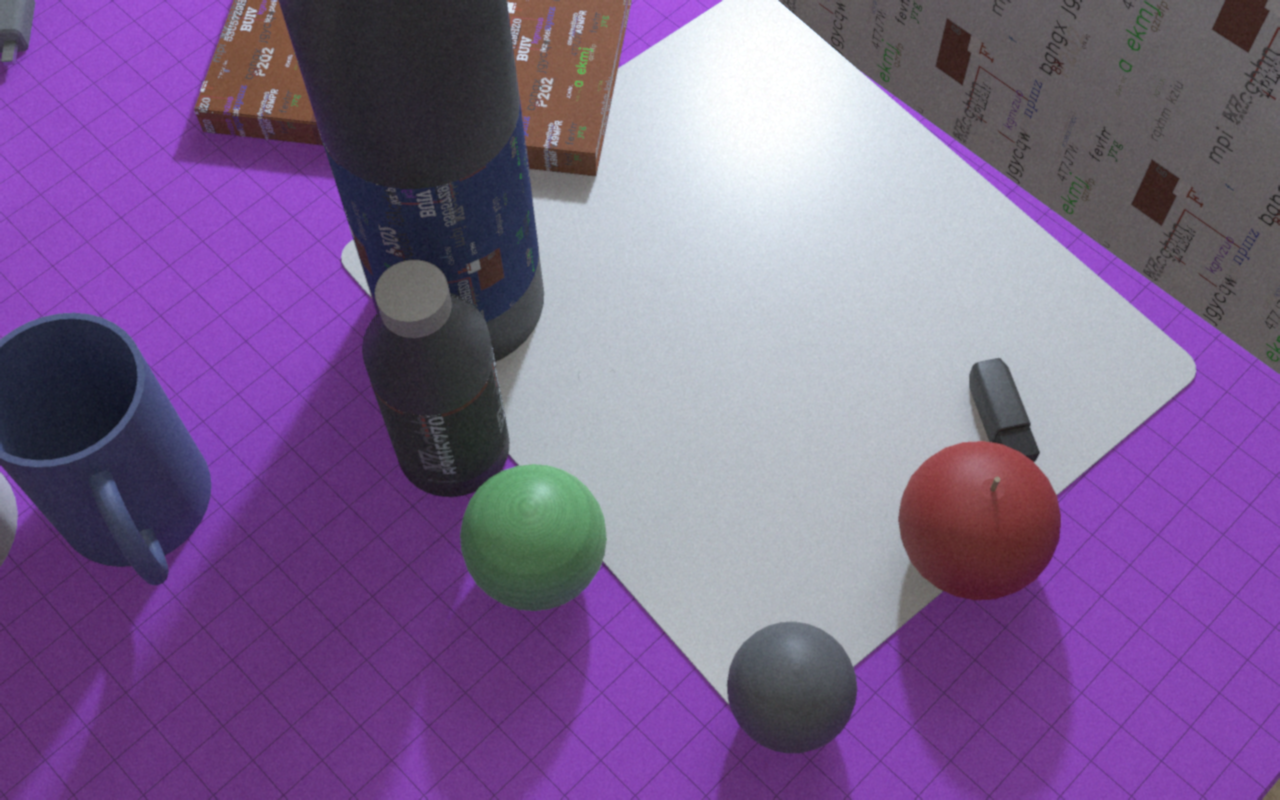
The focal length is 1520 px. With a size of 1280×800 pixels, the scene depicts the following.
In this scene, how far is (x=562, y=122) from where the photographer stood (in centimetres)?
82.5

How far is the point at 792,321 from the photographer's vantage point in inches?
30.94

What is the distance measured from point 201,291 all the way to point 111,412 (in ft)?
0.302

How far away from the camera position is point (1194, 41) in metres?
1.082

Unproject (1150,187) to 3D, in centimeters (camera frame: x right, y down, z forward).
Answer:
(40.8, -17.0, 121.6)

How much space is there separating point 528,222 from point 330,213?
15.9cm

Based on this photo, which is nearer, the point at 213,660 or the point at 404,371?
the point at 404,371

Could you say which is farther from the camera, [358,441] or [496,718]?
[358,441]

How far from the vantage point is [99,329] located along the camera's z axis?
670 millimetres

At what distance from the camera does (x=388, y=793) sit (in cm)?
67.4

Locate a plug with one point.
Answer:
(1001, 407)

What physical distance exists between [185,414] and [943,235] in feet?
1.328

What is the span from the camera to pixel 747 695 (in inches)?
25.38

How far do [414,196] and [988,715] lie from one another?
0.344 m

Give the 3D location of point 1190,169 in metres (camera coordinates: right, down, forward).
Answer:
(0.423, -0.177, 1.169)

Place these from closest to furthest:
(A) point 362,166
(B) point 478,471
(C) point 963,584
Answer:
(A) point 362,166
(C) point 963,584
(B) point 478,471

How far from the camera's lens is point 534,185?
829 millimetres

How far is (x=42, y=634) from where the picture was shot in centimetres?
71.2
